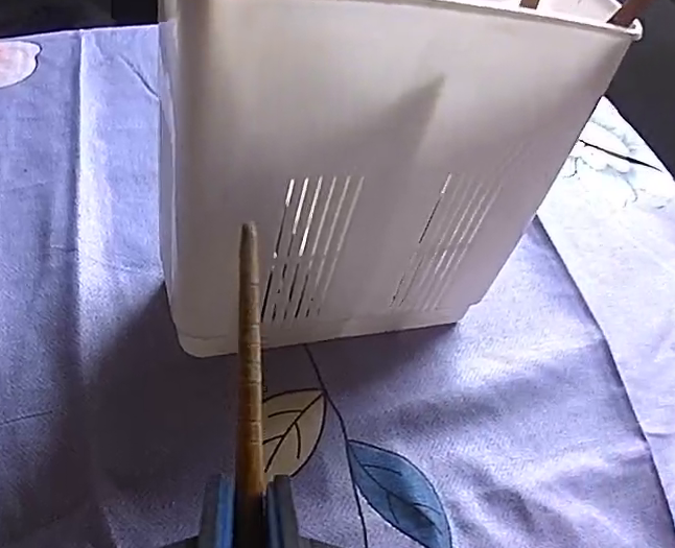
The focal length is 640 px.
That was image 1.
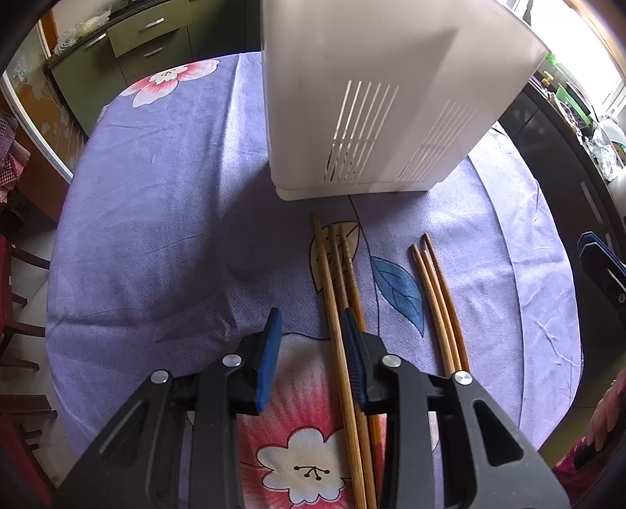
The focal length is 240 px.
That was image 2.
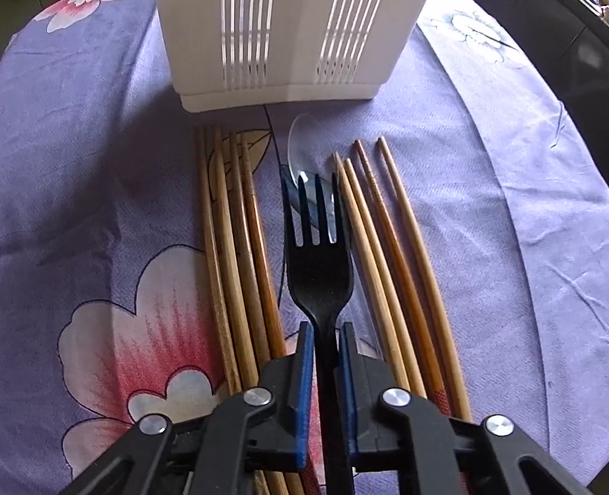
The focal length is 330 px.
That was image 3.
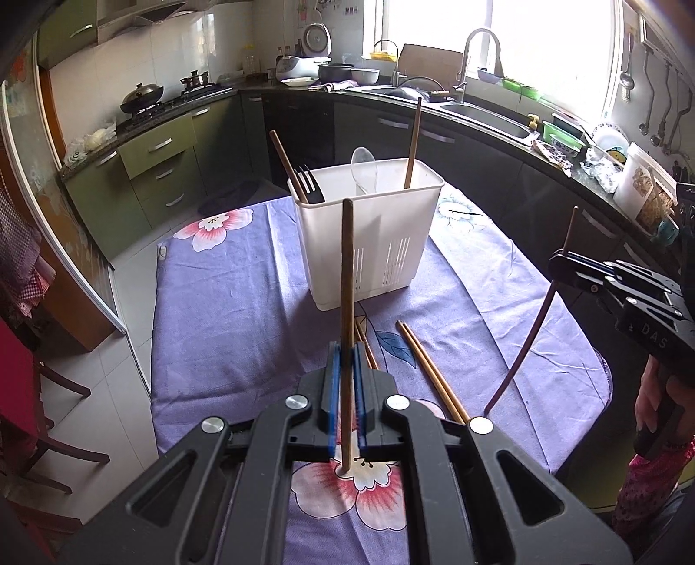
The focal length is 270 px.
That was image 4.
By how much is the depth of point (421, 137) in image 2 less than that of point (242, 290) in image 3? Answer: 0.041 metres
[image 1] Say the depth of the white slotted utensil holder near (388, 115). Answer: 0.175 metres
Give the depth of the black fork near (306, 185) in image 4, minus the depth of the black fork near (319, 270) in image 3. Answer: 0.112 metres
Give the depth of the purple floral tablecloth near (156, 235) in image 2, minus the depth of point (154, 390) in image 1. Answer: -0.090 metres
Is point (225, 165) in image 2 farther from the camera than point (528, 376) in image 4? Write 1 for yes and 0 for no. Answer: 0
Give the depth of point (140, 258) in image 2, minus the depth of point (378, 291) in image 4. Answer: -0.197 metres
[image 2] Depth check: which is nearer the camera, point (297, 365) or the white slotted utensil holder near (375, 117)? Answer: The white slotted utensil holder near (375, 117)
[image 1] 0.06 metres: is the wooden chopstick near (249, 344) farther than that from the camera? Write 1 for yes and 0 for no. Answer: 1
